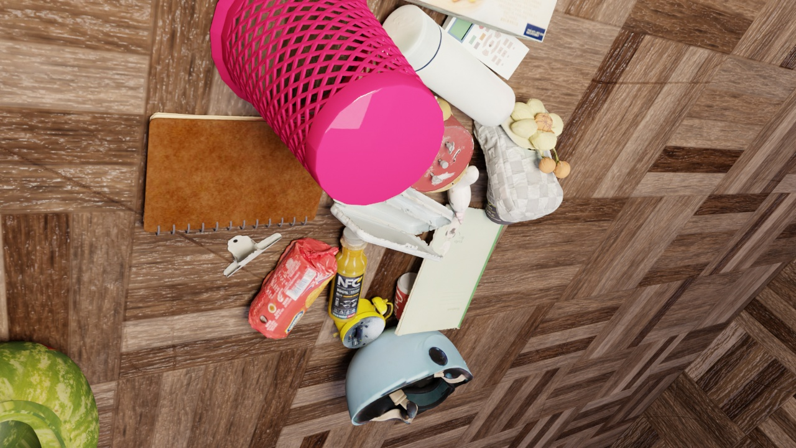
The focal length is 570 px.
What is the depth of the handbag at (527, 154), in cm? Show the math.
Edges: (522, 102), (522, 222)
True span across the view ≈ 17.7 cm
Span in pixels = 222 - 102 = 120 px
Depth = focal length · true span / span in pixels = 570 · 17.7 / 120 = 84.1 cm
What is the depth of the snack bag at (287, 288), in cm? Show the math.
Edges: (324, 242), (260, 333)
True span across the view ≈ 16.8 cm
Span in pixels = √((324 - 260)² + (333 - 242)²) = 111 px
Depth = focal length · true span / span in pixels = 570 · 16.8 / 111 = 86.3 cm
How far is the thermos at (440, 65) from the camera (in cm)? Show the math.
Edges: (388, 16), (506, 119)
True span across the view ≈ 19.8 cm
Span in pixels = √((506 - 388)² + (119 - 16)²) = 157 px
Depth = focal length · true span / span in pixels = 570 · 19.8 / 157 = 71.9 cm
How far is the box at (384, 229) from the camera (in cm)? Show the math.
Edges: (333, 199), (434, 228)
True span across the view ≈ 15.6 cm
Span in pixels = √((434 - 333)² + (228 - 199)²) = 105 px
Depth = focal length · true span / span in pixels = 570 · 15.6 / 105 = 84.7 cm
